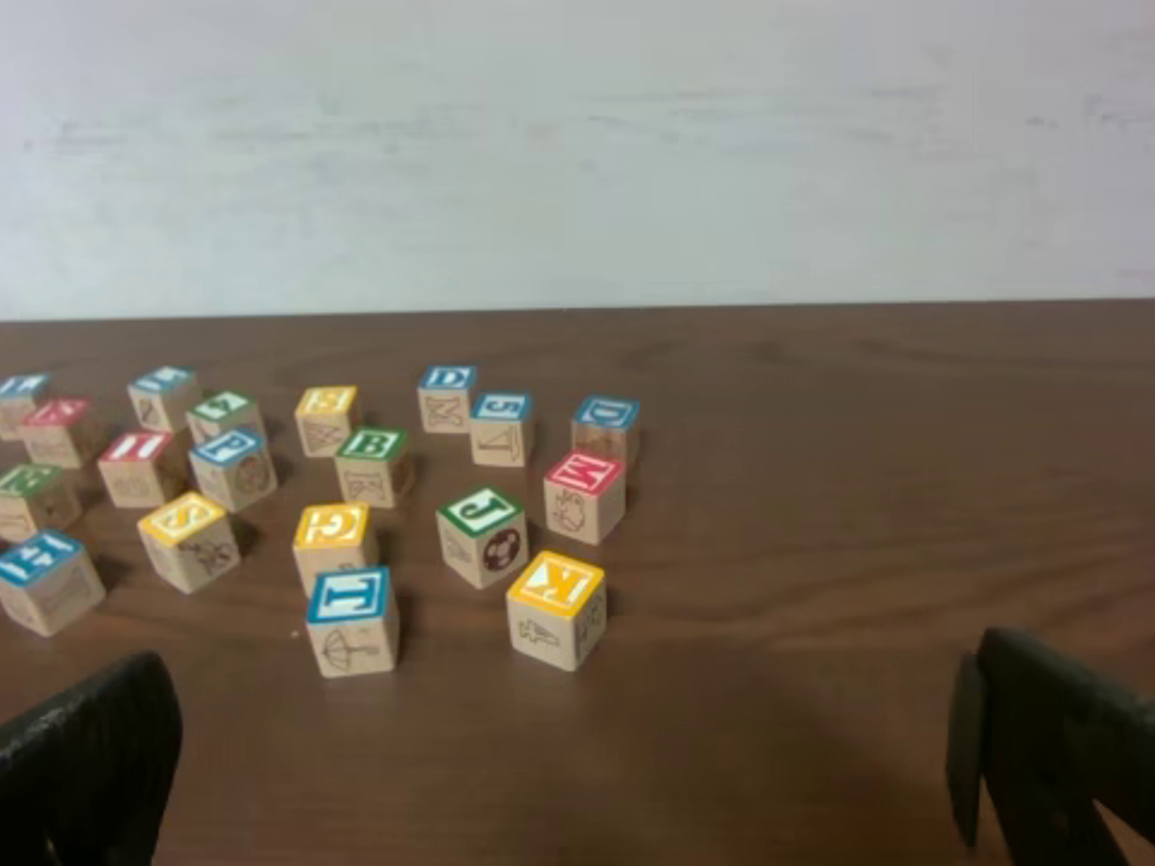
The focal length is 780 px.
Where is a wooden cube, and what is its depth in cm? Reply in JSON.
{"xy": [352, 609], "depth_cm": 30.3}
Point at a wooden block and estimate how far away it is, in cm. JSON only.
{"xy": [480, 525], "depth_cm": 34.3}
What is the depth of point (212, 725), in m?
0.296
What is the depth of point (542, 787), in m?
0.268
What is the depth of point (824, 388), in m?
0.495
